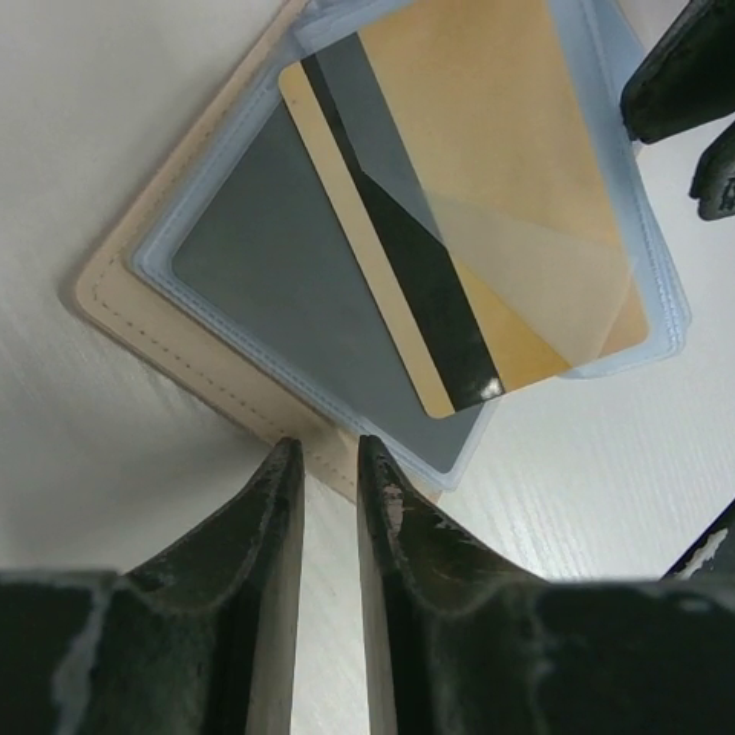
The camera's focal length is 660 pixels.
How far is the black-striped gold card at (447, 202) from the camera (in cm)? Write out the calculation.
Real size ≈ 5.3 cm
Endpoints: (350, 240), (590, 147)
Apparent size = √((590 - 350)² + (240 - 147)²) = 257 px
Depth = focal length × real size / apparent size = 660 × 5.3 / 257 = 13.6 cm
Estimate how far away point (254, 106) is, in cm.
13.7
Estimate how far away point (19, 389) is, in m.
0.125
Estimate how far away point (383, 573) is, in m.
0.076
